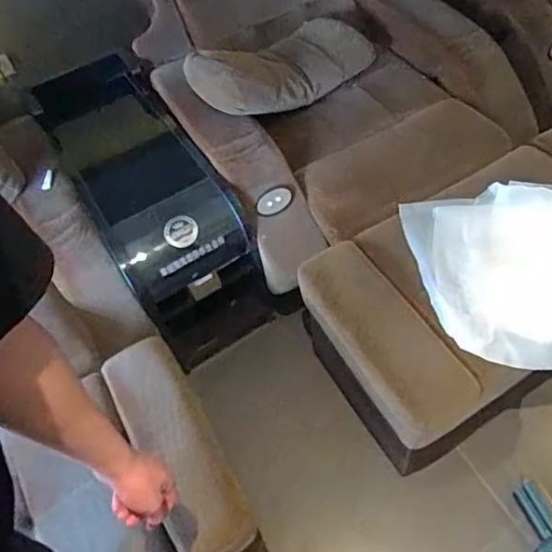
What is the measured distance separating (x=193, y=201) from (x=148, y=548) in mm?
722

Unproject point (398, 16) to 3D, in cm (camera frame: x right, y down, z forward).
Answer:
(39.1, -83.0, 163.0)

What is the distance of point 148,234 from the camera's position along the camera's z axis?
4.191ft

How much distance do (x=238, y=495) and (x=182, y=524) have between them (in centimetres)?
12.0

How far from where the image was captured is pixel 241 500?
1.062 metres

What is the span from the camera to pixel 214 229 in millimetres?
1294

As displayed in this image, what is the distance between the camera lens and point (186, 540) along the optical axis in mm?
983

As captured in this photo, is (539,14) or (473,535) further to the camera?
(539,14)

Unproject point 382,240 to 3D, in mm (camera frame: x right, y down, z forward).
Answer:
(258, -89, 1287)

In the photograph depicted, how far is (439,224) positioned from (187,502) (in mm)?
784

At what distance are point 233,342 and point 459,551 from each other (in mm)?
789

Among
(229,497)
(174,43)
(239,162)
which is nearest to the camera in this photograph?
(229,497)

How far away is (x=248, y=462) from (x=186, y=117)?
94.4 cm

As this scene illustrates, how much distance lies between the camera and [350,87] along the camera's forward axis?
5.157 feet

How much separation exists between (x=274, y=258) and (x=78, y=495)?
2.124 ft

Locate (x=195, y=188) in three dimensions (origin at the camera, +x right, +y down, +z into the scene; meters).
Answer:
(-0.198, -0.218, 1.317)

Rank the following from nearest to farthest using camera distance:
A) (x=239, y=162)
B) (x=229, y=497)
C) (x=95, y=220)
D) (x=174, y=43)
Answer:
(x=229, y=497)
(x=95, y=220)
(x=239, y=162)
(x=174, y=43)

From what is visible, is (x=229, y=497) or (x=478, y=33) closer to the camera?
(x=229, y=497)

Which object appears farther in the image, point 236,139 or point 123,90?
point 123,90

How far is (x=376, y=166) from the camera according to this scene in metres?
1.445

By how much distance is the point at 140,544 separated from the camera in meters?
0.996

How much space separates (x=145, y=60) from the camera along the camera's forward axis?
159.8cm

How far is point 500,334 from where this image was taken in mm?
1100
